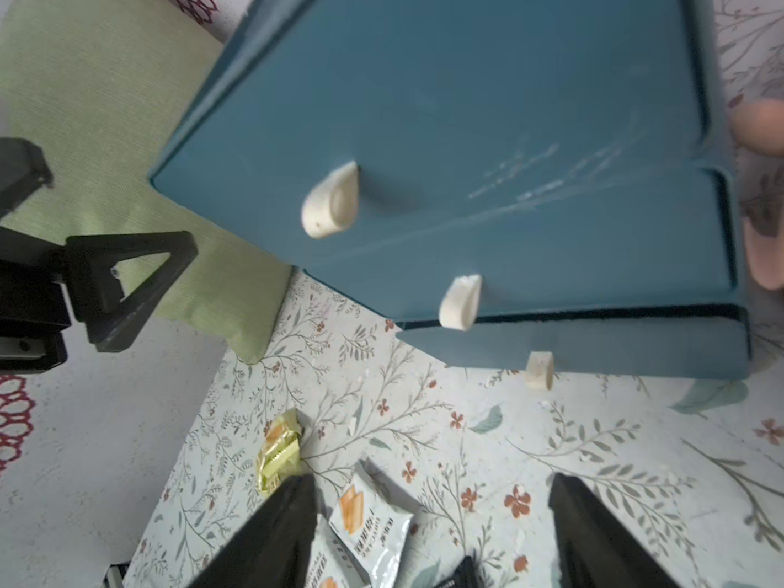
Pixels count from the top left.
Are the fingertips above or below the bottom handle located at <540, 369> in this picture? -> Below.
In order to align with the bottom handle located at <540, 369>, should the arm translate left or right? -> Right.
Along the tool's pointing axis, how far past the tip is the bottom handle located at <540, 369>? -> 10.6 cm.
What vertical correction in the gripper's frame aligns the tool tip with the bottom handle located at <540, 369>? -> Down: 4.3 cm.
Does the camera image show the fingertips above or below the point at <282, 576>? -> Above.
